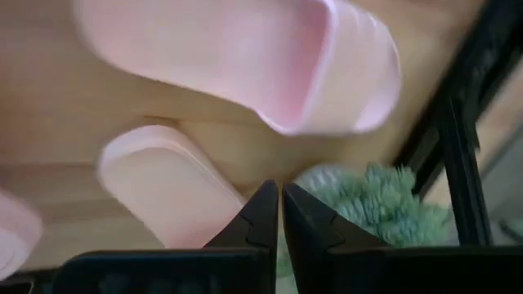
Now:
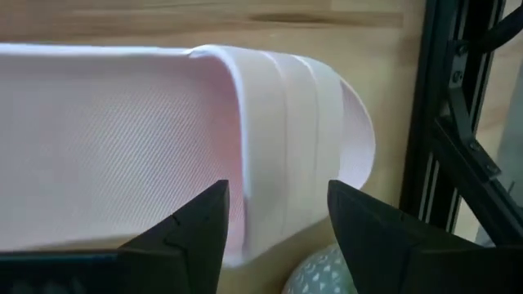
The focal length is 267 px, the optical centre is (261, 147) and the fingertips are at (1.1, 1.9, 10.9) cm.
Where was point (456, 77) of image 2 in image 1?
[481, 71]
